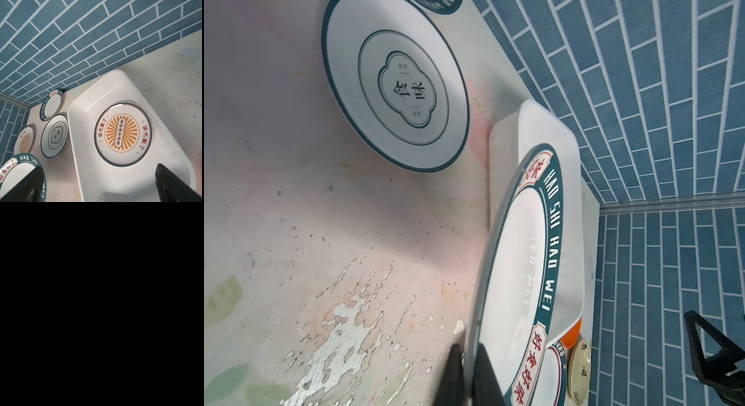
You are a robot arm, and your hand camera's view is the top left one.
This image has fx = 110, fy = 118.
[request] TCP to the white glossy plastic bin at <108, 180>, side/vertical/depth components? Use a full sentence.
[reply] In the end effector's own frame, reaching the white glossy plastic bin at <108, 180> takes a move of 3.2 centimetres right, 24.1 centimetres down and 14.2 centimetres forward.
